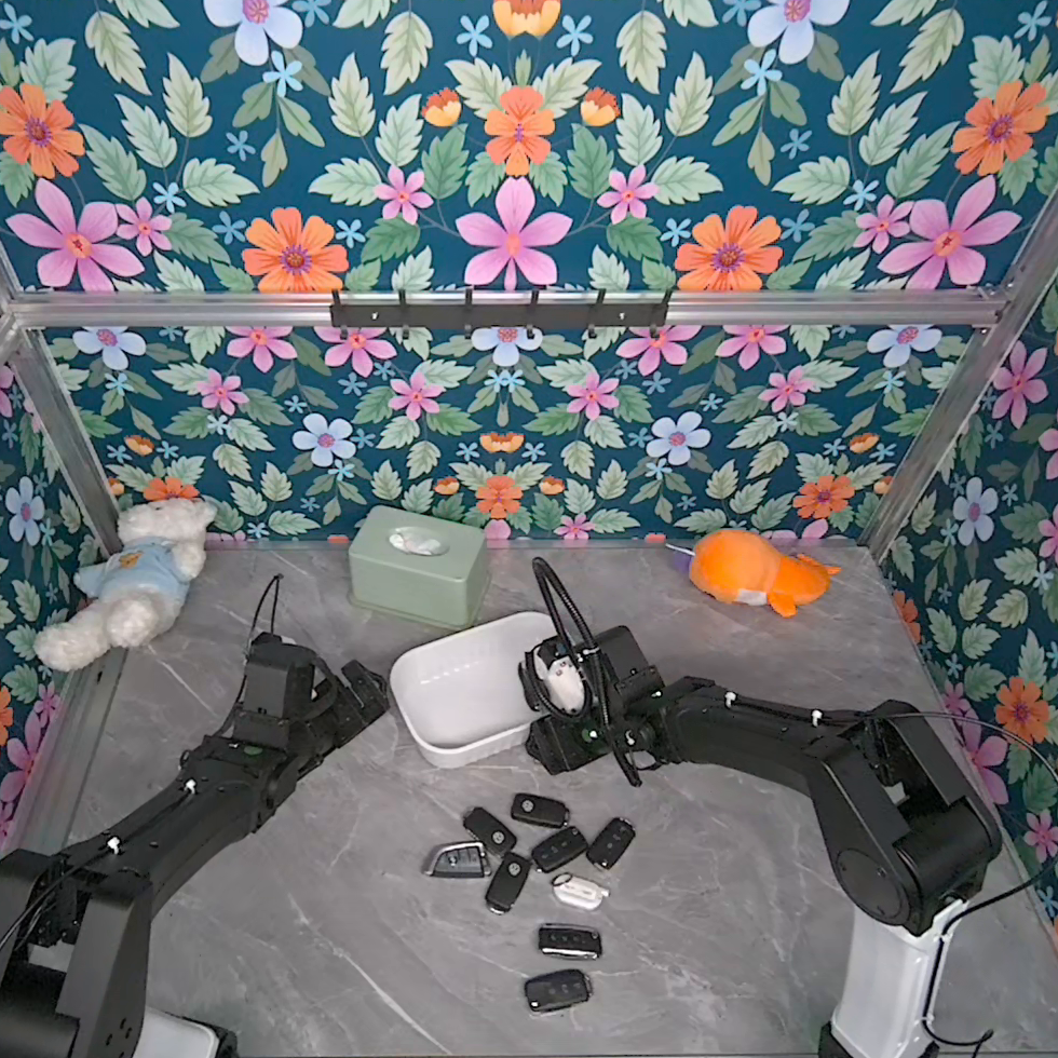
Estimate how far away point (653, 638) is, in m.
1.125
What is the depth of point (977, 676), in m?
1.038
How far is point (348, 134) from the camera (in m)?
0.812
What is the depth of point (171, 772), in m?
0.981
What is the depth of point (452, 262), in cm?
91.9
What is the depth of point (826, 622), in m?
1.137
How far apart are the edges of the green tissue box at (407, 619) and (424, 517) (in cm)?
14.7
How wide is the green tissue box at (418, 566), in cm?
19.6
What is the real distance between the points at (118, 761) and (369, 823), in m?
0.333
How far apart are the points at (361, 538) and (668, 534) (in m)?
0.489
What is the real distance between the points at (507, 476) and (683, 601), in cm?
31.6
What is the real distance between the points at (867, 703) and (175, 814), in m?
0.891
